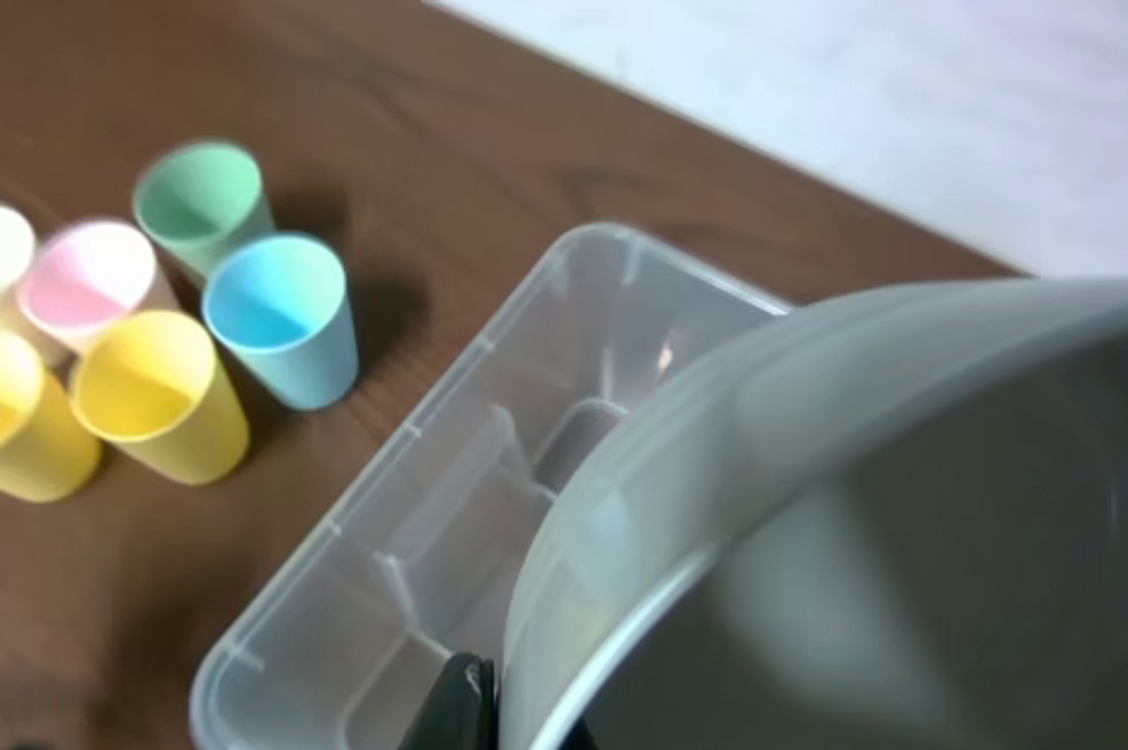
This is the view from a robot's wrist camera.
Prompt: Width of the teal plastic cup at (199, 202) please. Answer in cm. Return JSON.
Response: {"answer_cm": 7.2}

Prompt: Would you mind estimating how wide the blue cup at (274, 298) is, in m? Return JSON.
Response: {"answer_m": 0.094}

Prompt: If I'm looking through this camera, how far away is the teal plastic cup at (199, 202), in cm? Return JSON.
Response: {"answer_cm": 48.5}

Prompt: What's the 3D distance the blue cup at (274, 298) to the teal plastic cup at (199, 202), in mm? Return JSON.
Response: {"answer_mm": 92}

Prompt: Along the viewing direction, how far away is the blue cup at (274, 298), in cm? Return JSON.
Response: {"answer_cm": 45.3}

